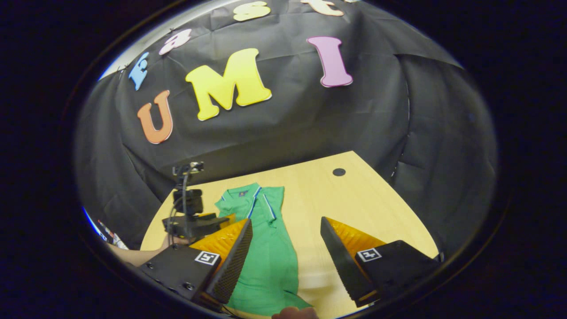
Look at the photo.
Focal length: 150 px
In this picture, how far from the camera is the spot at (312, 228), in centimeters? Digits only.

35.5

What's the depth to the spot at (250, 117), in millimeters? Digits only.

555

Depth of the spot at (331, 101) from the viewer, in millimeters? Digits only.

537

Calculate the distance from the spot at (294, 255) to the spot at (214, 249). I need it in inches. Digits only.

11.2

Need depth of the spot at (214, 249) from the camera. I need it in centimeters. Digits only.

8.1

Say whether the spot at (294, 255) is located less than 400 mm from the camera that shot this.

yep

